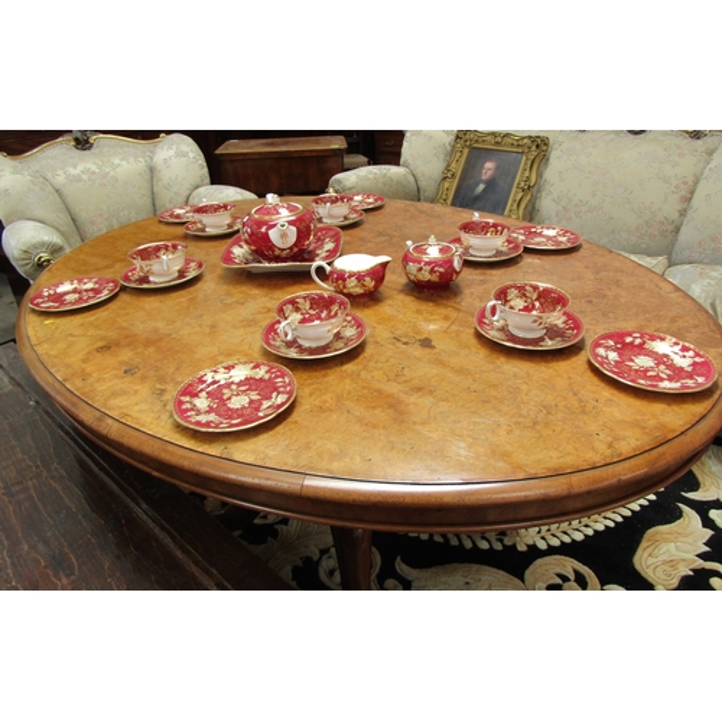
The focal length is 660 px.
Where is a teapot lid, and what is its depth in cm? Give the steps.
Pixel: (276, 208)
Endpoints: (251, 211), (302, 208)
Size in the image = sqrt((302 - 251)**2 + (211 - 208)**2) = 51 px
True size ~ 9.3 cm
Depth = focal length * true size / size in the image = 660 * 9.3 / 51 = 120.4 cm
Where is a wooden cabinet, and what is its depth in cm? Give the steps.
Pixel: (280, 163)
Endpoints: (217, 166), (342, 161)
Size in the image = sqrt((342 - 217)**2 + (166 - 161)**2) = 125 px
True size ~ 53.1 cm
Depth = focal length * true size / size in the image = 660 * 53.1 / 125 = 280.4 cm
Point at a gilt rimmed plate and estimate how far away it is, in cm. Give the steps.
Pixel: (651, 361)
Endpoints: (589, 347), (716, 376)
Size in the image = sqrt((716 - 589)**2 + (376 - 347)**2) = 130 px
True size ~ 17.9 cm
Depth = focal length * true size / size in the image = 660 * 17.9 / 130 = 90.9 cm
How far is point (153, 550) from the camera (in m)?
0.973
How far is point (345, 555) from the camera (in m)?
1.069
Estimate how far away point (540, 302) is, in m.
1.017
